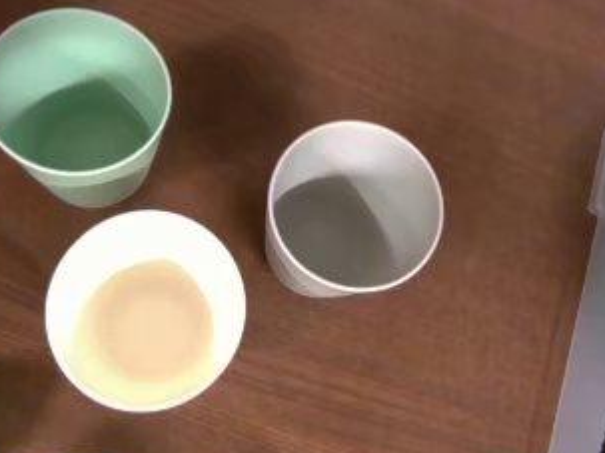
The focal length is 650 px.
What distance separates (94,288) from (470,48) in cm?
27.3

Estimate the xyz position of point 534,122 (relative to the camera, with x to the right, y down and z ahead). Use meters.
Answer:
(0.146, -0.065, 0.409)

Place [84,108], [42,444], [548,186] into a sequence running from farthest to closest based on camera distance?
1. [548,186]
2. [84,108]
3. [42,444]

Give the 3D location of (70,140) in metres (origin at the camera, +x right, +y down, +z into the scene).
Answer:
(-0.124, -0.046, 0.344)

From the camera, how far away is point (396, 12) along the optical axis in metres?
0.411

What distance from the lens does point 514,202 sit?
1.282 feet

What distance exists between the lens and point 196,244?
0.908 ft

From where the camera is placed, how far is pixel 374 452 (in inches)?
13.24

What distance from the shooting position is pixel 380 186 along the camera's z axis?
0.328 metres

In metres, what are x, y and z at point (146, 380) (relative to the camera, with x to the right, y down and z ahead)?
(-0.077, 0.076, 0.319)

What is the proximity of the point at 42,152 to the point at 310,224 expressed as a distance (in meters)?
0.147

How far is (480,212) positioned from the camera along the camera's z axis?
0.385 metres

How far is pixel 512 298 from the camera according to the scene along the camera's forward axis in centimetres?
37.4

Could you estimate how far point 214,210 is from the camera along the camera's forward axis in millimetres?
354

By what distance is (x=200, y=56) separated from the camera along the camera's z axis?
377 mm

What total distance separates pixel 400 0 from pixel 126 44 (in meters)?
0.199

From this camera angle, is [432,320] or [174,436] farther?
[432,320]

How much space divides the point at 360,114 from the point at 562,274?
0.152 meters

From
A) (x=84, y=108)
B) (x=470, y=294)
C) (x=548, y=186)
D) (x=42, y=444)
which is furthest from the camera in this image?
(x=548, y=186)

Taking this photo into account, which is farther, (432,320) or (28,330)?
(432,320)

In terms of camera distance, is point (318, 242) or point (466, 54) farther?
point (466, 54)

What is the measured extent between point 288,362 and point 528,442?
0.139 meters

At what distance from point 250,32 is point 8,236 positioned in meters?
0.179
